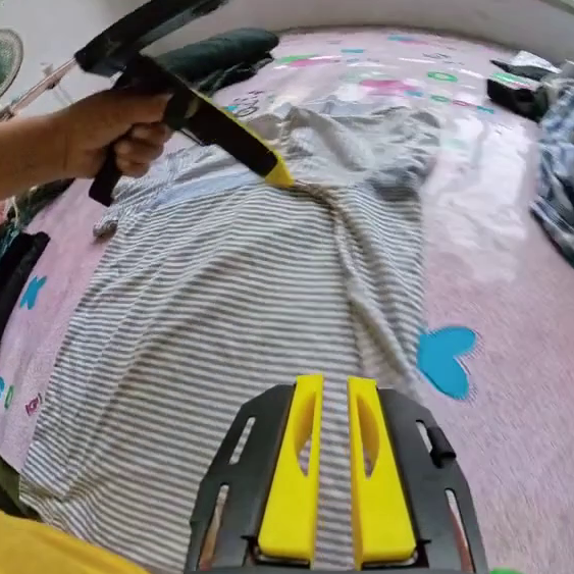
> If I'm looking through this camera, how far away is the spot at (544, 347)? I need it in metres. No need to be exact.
It's 0.19 metres away.
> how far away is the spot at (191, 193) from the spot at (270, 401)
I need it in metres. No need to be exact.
~0.40 metres
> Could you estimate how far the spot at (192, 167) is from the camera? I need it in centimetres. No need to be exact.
47 centimetres or so.
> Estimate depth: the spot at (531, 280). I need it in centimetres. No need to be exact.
I'd estimate 23 centimetres.
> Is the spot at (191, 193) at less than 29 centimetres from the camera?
no
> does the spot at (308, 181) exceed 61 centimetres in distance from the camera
no
